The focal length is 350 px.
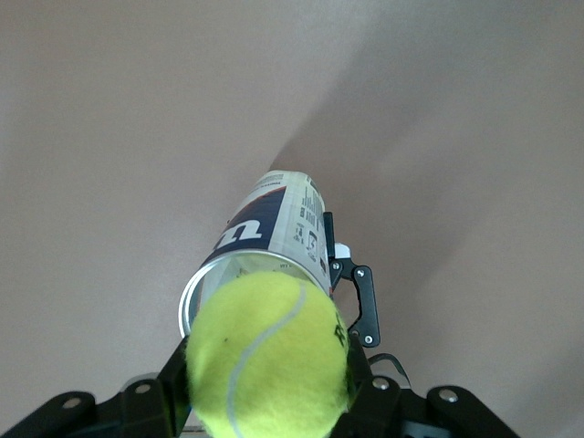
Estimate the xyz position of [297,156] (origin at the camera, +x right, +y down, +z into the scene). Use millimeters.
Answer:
(3, -64, 355)

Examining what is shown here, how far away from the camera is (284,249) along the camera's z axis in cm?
16.2

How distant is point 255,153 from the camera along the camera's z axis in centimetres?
35.6

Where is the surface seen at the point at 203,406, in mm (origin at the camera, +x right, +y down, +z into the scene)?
(-30, 62, 117)

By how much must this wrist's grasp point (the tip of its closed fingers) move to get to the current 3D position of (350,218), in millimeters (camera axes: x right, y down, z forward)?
(71, -62, 210)

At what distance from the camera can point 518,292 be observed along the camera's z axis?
39.4 centimetres

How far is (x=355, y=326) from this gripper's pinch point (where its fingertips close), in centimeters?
10.6

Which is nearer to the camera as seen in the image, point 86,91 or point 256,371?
point 256,371

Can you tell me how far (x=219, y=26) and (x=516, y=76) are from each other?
0.916ft

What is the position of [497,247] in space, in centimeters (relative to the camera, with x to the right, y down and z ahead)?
(21.9, 2.9, 37.8)

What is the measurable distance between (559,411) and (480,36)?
46.0cm

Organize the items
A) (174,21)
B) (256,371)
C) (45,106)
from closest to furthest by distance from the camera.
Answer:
1. (256,371)
2. (174,21)
3. (45,106)

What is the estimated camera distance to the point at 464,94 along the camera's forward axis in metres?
0.332

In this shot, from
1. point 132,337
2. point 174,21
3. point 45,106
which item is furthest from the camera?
point 132,337

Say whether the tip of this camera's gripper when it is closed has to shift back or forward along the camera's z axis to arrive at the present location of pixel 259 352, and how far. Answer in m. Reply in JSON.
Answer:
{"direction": "back", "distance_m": 0.045}

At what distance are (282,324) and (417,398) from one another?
49 millimetres

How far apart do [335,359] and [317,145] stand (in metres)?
0.258

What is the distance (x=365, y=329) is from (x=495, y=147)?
23.0 cm

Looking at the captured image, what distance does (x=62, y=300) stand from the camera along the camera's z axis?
415mm

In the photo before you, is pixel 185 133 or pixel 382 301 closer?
pixel 185 133

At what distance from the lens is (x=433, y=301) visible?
40.0 centimetres

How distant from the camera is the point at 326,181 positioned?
362 millimetres

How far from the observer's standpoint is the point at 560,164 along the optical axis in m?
0.349

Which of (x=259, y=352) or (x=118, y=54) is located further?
(x=118, y=54)

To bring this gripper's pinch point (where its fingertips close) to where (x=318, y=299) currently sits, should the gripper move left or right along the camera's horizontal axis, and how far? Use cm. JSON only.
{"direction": "right", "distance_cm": 2.0}

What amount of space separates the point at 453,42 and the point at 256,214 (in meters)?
0.259

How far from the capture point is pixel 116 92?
0.342 m
